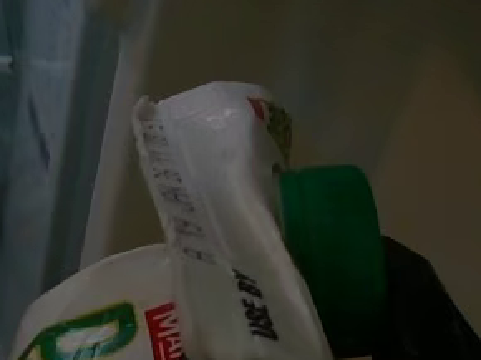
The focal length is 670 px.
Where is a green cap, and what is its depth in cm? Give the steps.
Pixel: (330, 221)
Endpoints: (321, 169), (352, 355)
Span in the image = √((352 - 321)² + (355 - 169)²) = 189 px
True span ≈ 2.6 cm
Distance from the camera = focal length · true span / span in the image = 670 · 2.6 / 189 = 9.2 cm
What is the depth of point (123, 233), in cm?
20.2
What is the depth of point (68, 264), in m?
0.318
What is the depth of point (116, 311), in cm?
12.0
